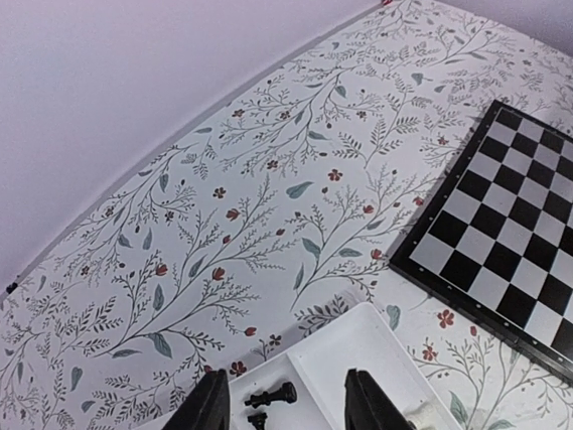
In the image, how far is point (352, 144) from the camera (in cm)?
41.1

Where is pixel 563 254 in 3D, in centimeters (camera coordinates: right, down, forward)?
(27.2, 3.9, 26.1)

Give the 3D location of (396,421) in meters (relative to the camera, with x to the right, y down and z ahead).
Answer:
(0.025, 0.046, 0.065)

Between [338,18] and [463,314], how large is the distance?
572 mm

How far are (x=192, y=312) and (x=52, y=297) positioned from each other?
23.1 cm

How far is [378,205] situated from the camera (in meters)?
0.358

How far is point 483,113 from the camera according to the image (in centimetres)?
39.4

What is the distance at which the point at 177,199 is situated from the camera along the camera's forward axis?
1.404ft

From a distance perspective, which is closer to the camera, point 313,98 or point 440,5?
point 313,98

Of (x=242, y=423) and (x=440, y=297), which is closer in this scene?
(x=242, y=423)

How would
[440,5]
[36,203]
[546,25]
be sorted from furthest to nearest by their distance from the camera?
[440,5]
[546,25]
[36,203]

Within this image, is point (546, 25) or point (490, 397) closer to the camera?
point (490, 397)

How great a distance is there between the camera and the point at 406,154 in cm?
38.5

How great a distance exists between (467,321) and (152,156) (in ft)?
1.526

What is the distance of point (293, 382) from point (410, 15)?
2.118 feet

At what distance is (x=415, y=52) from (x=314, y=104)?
203 mm

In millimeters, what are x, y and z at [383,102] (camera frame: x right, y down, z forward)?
(132, -154, 441)

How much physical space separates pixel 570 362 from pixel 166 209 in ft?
1.559

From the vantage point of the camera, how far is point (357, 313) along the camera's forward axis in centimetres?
28.8

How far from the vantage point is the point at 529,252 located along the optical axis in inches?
10.76

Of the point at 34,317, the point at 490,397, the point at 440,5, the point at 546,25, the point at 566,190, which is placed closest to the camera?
the point at 490,397

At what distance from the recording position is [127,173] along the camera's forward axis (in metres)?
0.485

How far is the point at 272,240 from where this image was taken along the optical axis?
365 millimetres
